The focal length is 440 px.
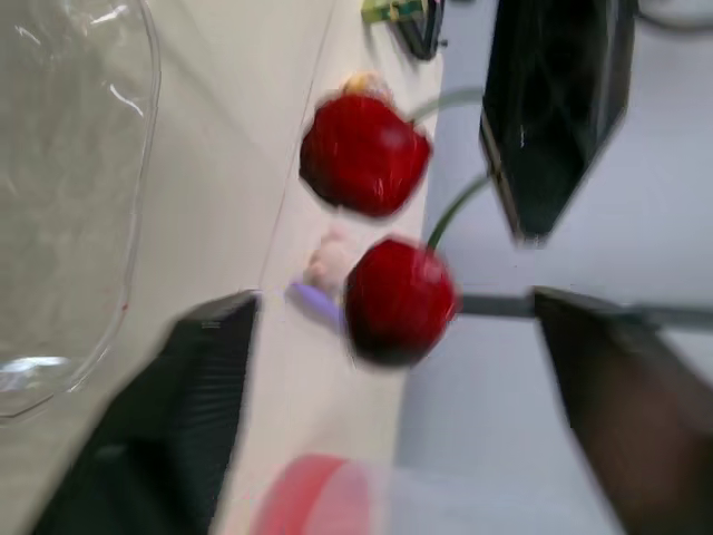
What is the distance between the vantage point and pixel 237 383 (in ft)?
0.284

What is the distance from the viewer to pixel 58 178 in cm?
18.8

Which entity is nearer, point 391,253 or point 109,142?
point 391,253

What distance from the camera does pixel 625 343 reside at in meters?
0.067

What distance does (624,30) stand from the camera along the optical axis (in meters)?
0.084

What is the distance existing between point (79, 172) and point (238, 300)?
14.8 cm

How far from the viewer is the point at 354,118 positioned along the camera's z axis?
0.294ft

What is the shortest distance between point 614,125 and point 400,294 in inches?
2.20

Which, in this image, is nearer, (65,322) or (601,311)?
(601,311)

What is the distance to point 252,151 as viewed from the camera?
31.3cm

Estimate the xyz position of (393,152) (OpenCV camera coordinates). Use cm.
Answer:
(0.7, -2.4, 9.1)

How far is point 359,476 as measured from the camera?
13.35 inches

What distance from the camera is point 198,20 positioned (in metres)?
0.264

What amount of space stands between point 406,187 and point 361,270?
0.022 meters

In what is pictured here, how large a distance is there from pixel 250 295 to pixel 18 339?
0.430 ft

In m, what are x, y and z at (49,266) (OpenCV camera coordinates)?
(-0.131, -0.001, 0.184)

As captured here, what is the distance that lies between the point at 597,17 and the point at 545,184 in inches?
1.25

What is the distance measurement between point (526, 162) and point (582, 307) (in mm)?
30

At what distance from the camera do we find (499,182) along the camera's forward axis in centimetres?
9.0

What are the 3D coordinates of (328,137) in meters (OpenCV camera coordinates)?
(-0.006, -0.027, 0.091)

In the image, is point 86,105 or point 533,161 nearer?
point 533,161

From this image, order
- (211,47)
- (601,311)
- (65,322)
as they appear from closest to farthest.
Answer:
1. (601,311)
2. (65,322)
3. (211,47)

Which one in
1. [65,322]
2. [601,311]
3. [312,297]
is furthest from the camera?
[312,297]
